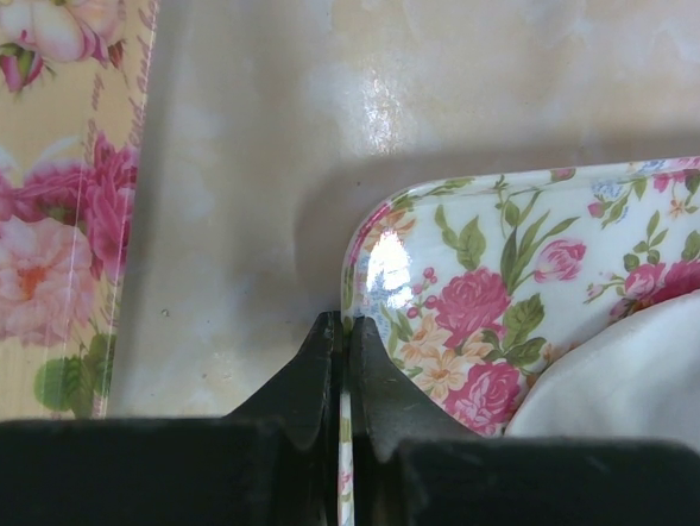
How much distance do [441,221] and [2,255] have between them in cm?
11.0

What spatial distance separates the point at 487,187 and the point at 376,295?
4.4 cm

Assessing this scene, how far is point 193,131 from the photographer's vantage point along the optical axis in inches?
4.71

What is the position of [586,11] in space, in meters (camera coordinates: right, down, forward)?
(0.065, -0.070, 0.142)

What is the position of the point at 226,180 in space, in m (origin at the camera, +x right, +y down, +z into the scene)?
(-0.031, -0.020, 0.126)

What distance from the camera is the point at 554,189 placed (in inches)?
6.16

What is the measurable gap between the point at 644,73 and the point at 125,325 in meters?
0.167

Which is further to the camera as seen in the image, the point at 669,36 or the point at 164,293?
the point at 669,36

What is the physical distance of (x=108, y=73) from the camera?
0.103 meters

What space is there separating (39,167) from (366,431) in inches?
3.55

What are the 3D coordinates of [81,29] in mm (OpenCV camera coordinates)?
(-54, -47, 102)

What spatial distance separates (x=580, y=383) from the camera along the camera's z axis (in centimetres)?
19.0

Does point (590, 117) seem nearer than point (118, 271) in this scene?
No

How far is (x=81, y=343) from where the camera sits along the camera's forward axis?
121mm

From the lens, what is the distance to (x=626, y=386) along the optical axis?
0.651ft

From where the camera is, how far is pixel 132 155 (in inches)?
4.01

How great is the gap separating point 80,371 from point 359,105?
0.095 m

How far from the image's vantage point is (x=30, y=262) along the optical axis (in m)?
0.115

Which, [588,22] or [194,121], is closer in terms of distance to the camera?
[194,121]

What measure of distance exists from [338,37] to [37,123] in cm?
6.9

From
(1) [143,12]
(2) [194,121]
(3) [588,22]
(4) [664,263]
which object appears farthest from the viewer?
(4) [664,263]

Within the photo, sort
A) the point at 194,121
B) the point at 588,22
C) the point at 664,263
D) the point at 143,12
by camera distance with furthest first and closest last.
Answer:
1. the point at 664,263
2. the point at 588,22
3. the point at 194,121
4. the point at 143,12

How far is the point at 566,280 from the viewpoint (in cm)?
17.4
